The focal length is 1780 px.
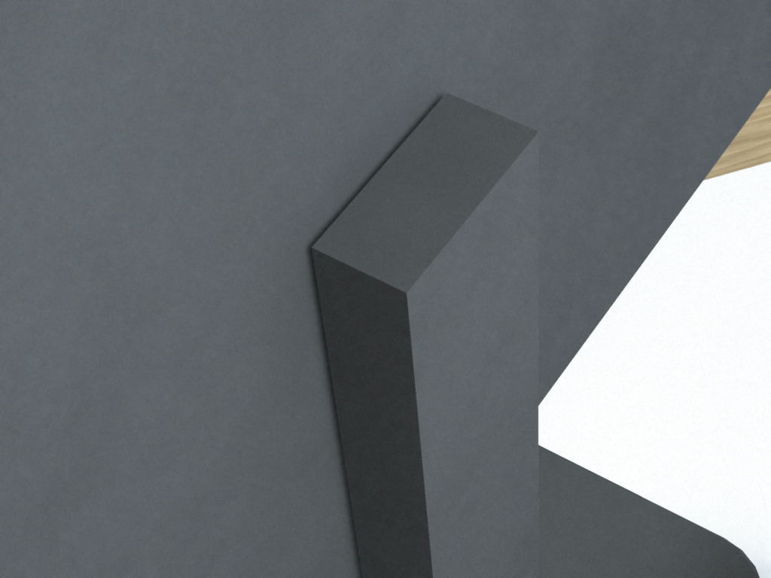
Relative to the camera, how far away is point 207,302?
0.364 metres

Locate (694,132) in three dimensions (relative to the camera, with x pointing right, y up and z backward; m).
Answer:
(0.105, 0.053, -0.605)

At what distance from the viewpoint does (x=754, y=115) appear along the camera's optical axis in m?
1.758

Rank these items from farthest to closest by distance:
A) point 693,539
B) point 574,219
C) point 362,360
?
1. point 693,539
2. point 574,219
3. point 362,360

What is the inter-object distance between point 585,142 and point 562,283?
0.176 feet

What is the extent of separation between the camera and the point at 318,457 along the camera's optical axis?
1.460 feet

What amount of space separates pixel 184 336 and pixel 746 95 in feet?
1.106

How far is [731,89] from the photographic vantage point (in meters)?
0.622

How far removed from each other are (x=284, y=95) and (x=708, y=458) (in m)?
0.369

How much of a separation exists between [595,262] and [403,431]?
0.164 metres

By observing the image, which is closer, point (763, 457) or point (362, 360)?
point (362, 360)

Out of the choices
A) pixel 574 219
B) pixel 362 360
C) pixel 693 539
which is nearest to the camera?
pixel 362 360

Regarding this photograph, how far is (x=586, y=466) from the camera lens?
0.681 m

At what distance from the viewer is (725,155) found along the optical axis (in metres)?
1.727

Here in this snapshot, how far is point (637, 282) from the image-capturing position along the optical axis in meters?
0.735

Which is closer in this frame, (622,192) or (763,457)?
(622,192)

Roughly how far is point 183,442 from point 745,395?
0.366 m

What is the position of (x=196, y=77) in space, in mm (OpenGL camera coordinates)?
(-34, 39, -326)

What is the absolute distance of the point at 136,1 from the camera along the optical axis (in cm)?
30.0

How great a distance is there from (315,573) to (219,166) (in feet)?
0.539

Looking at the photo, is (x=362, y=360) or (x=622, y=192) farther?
(x=622, y=192)

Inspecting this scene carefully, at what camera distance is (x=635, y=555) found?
64.4 centimetres

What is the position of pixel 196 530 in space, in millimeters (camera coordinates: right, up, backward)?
(-43, -55, -403)
